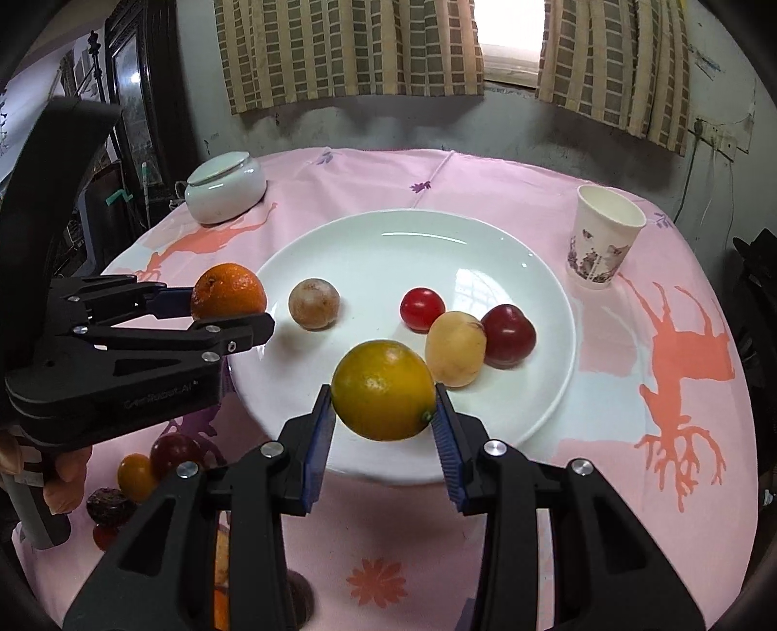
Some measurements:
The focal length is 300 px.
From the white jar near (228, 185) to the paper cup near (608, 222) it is 46.1cm.
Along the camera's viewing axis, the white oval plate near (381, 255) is 28.5cm out.
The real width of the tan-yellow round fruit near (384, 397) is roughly 3.7cm.
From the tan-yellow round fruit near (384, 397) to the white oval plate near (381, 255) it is 20.8cm.
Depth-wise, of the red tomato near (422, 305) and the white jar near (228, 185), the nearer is the red tomato.
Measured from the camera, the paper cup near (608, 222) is 18.2cm away.
